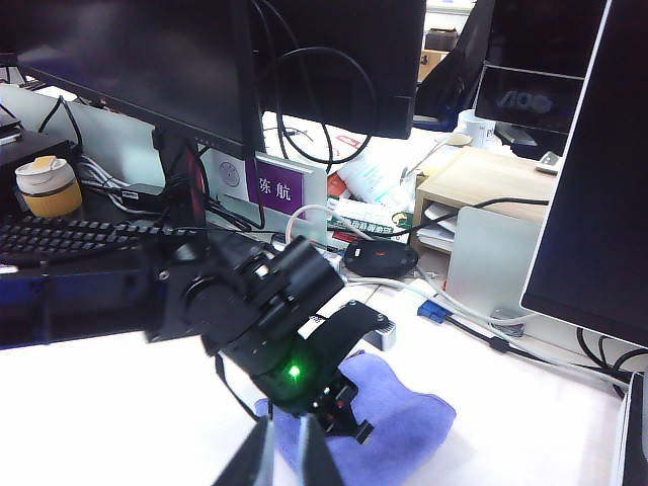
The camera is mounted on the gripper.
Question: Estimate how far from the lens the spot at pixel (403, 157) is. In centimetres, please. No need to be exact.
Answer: approx. 80 centimetres

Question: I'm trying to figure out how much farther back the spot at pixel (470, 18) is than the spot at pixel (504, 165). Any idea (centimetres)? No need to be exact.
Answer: approx. 100 centimetres

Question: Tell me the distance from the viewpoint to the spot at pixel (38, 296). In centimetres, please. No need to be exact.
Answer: approx. 27 centimetres

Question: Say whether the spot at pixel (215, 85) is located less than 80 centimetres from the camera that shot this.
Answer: yep

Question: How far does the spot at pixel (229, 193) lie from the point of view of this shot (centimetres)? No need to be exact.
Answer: approx. 77 centimetres

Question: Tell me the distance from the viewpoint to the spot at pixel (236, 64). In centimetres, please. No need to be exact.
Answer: approx. 43 centimetres

